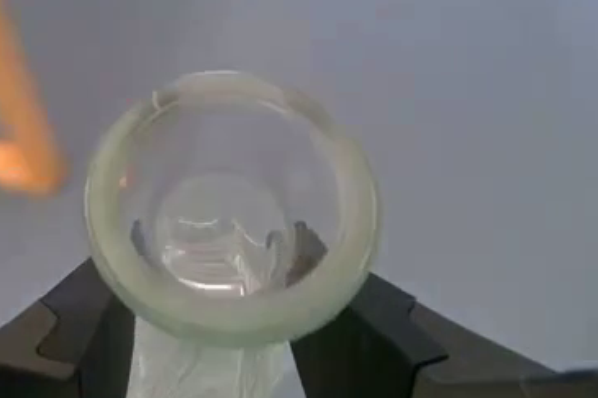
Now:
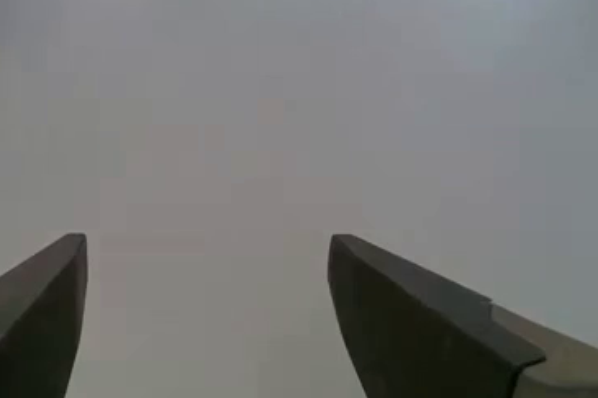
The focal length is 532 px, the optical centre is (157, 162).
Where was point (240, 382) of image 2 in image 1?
[537, 286]
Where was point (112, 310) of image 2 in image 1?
[412, 222]
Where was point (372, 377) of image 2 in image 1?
on the gripper
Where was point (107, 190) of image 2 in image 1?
[379, 121]
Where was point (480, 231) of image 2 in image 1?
out of view
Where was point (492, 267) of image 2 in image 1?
out of view
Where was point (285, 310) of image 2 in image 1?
[564, 234]
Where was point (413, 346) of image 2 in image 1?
on the gripper
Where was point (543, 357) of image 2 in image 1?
on the gripper
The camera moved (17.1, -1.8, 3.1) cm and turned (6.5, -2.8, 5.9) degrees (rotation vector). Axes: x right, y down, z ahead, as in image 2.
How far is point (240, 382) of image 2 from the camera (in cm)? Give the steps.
In image 1: (537, 286)
Lens distortion: too large to triangulate
Depth ≈ 20.7 cm
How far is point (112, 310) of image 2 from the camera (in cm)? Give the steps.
In image 1: (412, 222)
Lens distortion: small
Corrected for the turn = (412, 222) rotated by (-6.5, 2.8, -5.9) degrees = (458, 257)
Parallax in x = 458 - 112 = 346 px
Pixels from centre = 458 - 157 = 301 px
Depth = (focal length · move right - pixels from centre · move ahead) / parallax = (532 · 17.1 - 301 · 3.1) / 346 = (9097.2 - 933.1) / 346 = 8164.1 / 346 = 23.6 cm
